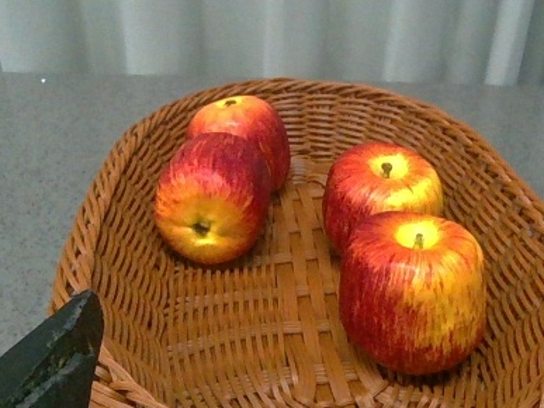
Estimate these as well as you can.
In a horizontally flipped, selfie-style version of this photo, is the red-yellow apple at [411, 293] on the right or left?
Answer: Left.
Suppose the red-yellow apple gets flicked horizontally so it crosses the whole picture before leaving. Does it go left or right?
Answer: Left.
